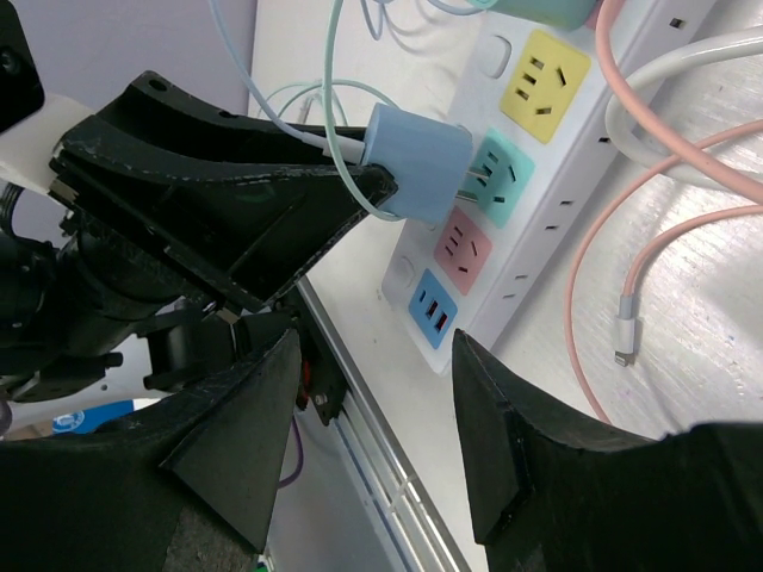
Q1. is the green socket more right than the gripper fingers
A1. yes

